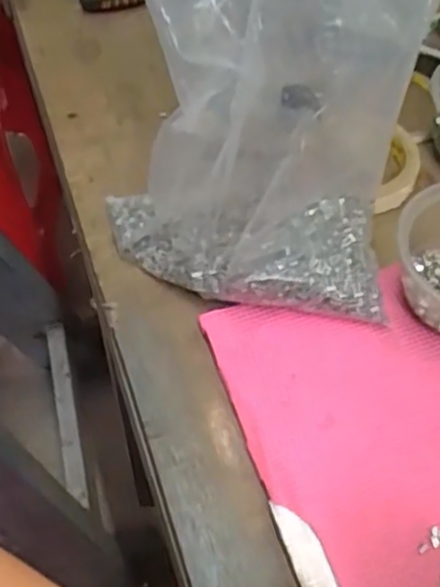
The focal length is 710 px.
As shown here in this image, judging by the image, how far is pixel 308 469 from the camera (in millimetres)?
428

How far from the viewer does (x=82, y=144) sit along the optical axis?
1.938ft

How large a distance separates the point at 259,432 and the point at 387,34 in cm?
26.4

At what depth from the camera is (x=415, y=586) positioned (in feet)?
1.284

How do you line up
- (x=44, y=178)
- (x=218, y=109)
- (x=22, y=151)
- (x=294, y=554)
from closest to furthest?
(x=294, y=554) → (x=218, y=109) → (x=44, y=178) → (x=22, y=151)

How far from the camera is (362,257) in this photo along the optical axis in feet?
1.601

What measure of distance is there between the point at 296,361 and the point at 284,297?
45mm

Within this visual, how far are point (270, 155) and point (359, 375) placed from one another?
0.168 meters

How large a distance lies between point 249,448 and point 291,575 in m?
0.081

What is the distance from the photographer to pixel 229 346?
0.477 m

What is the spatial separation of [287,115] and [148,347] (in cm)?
18.9

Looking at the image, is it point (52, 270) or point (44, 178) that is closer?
point (44, 178)

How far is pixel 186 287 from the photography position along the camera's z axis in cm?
50.3

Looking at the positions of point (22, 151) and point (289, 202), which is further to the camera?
point (22, 151)

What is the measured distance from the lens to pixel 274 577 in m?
0.400

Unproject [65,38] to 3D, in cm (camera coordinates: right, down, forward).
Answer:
(-13.5, -22.6, 65.9)

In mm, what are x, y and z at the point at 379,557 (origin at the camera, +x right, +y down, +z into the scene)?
(93, 154, 400)

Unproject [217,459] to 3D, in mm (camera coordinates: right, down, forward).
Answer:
(-1, 105, 445)

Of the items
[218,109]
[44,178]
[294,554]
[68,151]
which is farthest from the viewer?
[44,178]

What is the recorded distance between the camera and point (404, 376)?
1.523 feet

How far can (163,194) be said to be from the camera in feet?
1.679

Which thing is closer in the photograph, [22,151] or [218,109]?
[218,109]

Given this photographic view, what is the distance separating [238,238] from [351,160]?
0.096 m
